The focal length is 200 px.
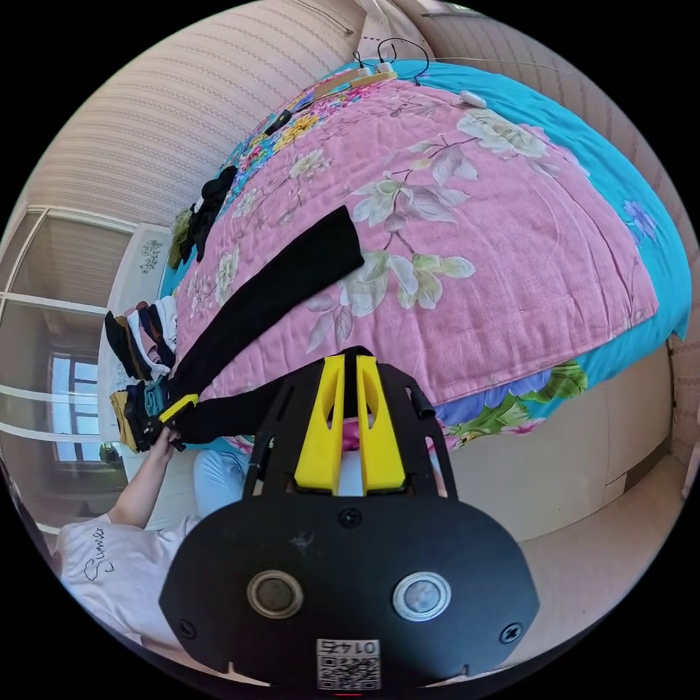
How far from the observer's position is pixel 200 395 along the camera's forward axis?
49.1 cm

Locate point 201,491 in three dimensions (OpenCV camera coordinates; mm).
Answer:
(-478, 428, 461)

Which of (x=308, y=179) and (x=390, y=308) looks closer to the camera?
(x=390, y=308)

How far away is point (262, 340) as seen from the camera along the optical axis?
323 millimetres

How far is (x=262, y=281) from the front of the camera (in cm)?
31.8

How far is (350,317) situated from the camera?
0.24 metres

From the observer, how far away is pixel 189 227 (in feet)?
2.60

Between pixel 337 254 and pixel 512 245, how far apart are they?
0.20m

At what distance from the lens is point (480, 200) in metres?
0.16

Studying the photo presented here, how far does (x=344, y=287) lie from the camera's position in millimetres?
246

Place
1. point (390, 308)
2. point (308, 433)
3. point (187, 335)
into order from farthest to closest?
point (187, 335)
point (390, 308)
point (308, 433)

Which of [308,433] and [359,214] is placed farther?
[359,214]

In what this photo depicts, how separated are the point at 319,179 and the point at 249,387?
0.42 metres

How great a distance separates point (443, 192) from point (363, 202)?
0.11m

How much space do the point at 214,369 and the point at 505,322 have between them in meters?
0.55

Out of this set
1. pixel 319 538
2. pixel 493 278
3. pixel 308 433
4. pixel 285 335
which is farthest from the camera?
pixel 285 335

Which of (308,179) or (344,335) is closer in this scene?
(344,335)

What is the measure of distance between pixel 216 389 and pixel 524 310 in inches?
22.60

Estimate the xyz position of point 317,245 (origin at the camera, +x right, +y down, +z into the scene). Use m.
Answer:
(-0.048, -0.157, 0.261)

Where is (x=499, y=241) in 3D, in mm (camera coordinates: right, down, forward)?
(144, -112, 149)

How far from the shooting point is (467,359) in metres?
0.17

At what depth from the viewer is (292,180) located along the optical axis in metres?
0.35

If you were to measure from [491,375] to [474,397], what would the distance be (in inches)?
1.05
